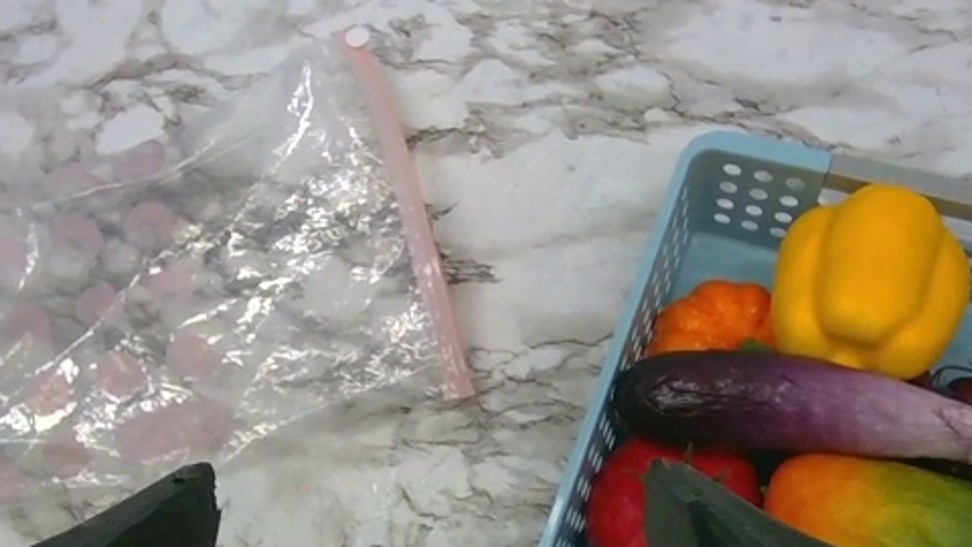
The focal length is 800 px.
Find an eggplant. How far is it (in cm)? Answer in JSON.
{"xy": [738, 400], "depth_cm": 32.3}
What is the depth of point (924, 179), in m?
0.346
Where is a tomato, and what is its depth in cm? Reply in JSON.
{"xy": [616, 505], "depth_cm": 35.4}
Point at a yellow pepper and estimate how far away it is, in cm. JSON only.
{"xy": [873, 272], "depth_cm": 31.9}
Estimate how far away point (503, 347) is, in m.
0.457
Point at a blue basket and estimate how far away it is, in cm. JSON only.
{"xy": [738, 191], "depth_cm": 39.4}
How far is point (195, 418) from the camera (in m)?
0.488
